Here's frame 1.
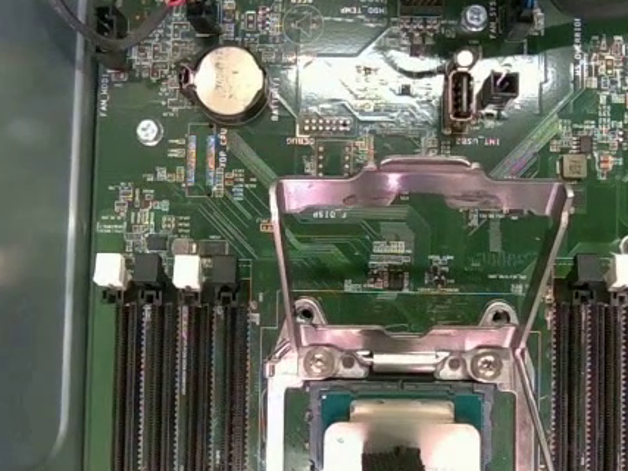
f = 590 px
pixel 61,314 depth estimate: 16.3 centimetres
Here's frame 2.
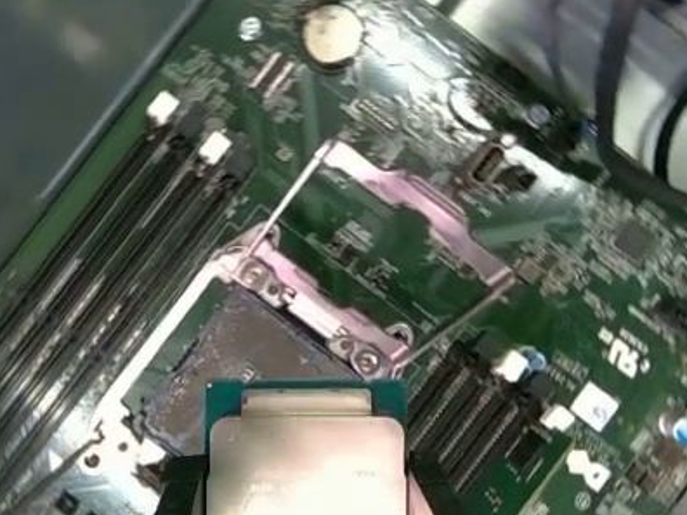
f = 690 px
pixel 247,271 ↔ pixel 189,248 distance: 2.0 centimetres
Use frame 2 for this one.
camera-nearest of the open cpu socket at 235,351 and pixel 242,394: Pixel 242,394
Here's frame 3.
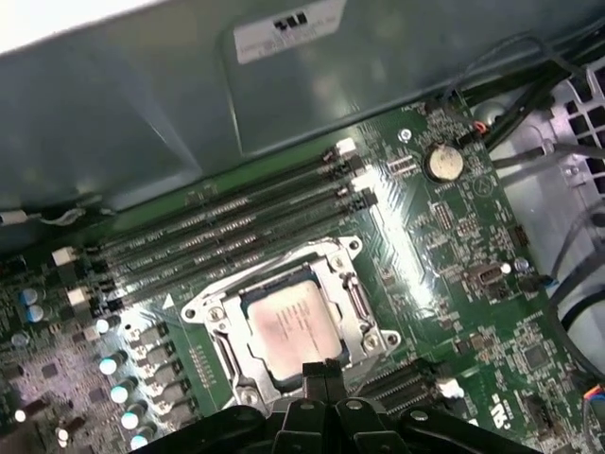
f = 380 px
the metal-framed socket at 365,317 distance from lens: 19.9 centimetres
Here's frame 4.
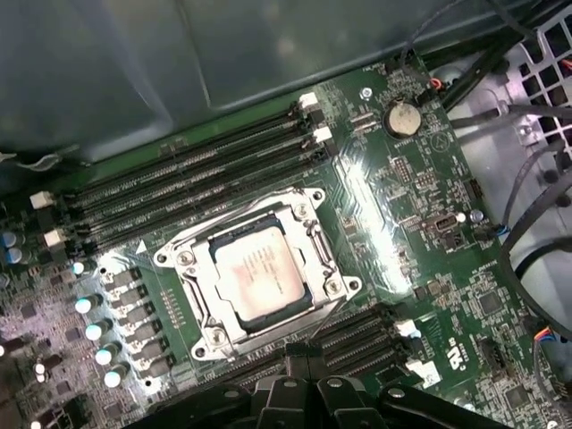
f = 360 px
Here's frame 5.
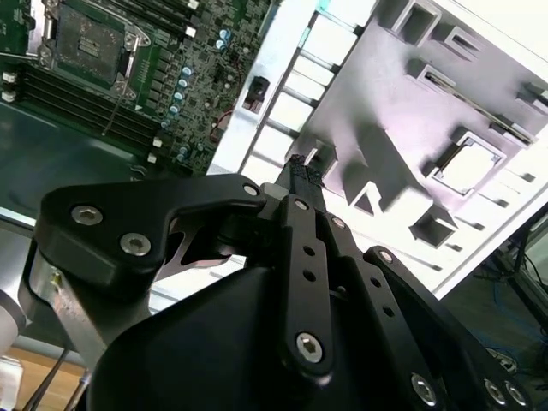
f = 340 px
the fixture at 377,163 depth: 31.7 centimetres
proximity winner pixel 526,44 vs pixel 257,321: Pixel 257,321
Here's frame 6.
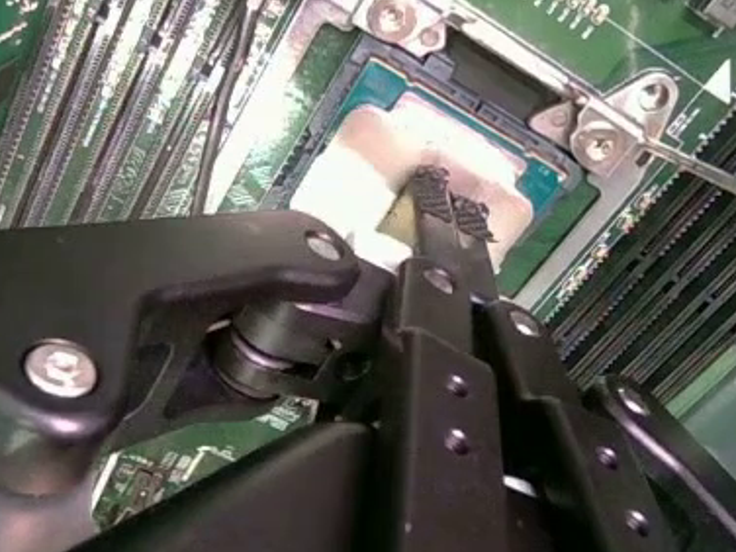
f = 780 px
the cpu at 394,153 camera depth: 14.8 centimetres
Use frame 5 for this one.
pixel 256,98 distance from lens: 18.9 centimetres
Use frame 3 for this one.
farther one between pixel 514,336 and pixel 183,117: Pixel 514,336
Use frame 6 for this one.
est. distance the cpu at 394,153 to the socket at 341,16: 2.7 centimetres
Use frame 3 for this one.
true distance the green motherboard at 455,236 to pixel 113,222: 18.6 centimetres
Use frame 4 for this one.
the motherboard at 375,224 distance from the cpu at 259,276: 7.5 centimetres
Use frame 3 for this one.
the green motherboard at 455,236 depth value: 21.3 centimetres
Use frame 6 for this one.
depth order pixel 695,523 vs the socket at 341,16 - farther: The socket at 341,16
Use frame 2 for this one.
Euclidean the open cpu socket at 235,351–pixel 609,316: 12.6 centimetres
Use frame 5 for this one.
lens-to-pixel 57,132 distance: 34.7 centimetres
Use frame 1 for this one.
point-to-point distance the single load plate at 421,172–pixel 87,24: 11.6 centimetres
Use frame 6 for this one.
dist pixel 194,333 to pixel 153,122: 6.7 centimetres
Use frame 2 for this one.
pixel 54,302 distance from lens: 21.6 centimetres
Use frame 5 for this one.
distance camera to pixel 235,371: 6.0 centimetres
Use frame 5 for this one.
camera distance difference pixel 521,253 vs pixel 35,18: 84.0 centimetres
